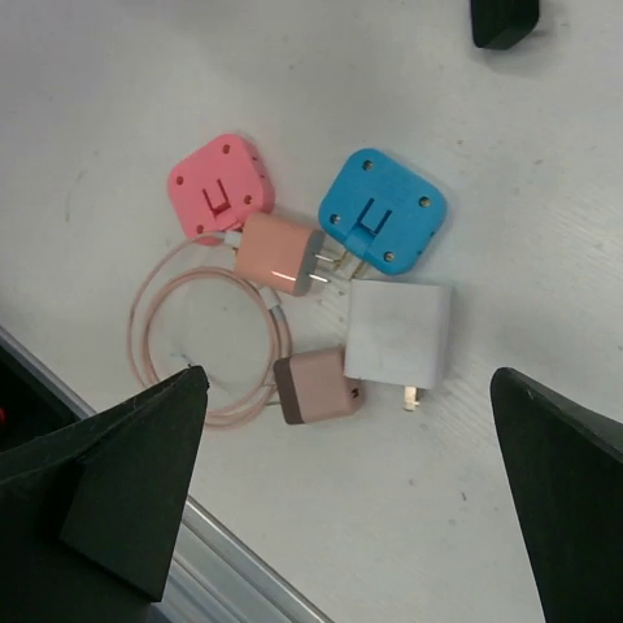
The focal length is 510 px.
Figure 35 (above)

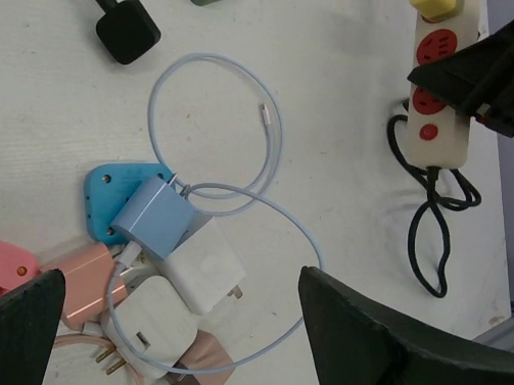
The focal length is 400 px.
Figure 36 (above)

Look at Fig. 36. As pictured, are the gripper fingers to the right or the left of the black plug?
right
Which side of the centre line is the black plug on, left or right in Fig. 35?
right
